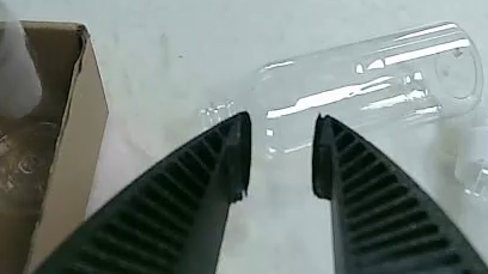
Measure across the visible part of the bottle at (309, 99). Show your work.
Actual size ≈ 13.4 cm
Opposite edges: (203, 123), (480, 61)
Size in the image = √((480 − 203)² + (123 − 61)²) = 284 px
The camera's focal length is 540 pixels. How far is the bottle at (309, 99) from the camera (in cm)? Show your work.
Distance from the camera = focal length × actual size ÷ size in the image = 540 × 13.4 ÷ 284 = 25.5 cm
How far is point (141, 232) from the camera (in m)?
0.094
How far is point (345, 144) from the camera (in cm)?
12.8
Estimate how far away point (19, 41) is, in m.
0.156
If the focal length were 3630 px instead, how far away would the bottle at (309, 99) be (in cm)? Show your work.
Distance from the camera = focal length × actual size ÷ size in the image = 3630 × 13.4 ÷ 284 = 171.3 cm
